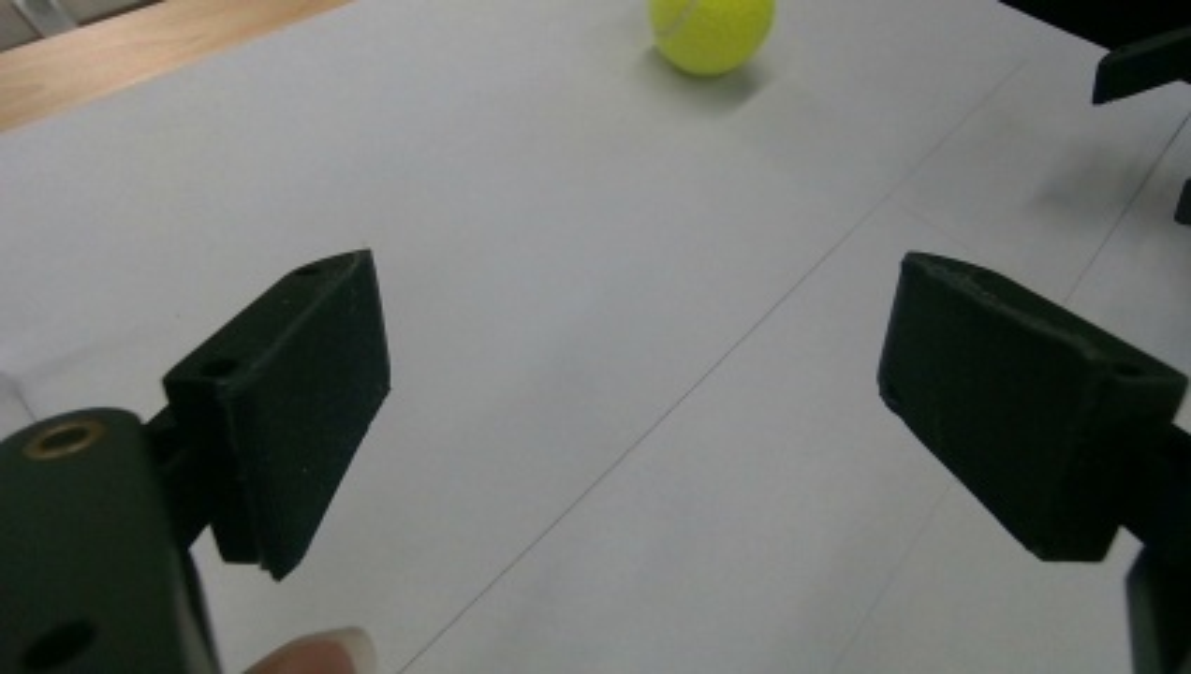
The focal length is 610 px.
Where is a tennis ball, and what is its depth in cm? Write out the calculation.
Position in the image: (712, 29)
Edge pixels: (655, 37), (765, 37)
Span in the image = 765 - 655 = 110 px
Real span ≈ 5.7 cm
Distance from the camera = focal length * real span / span in the image = 610 * 5.7 / 110 = 31.6 cm
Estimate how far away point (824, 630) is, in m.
0.190
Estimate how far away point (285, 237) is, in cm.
25.4
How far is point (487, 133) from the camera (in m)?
0.302
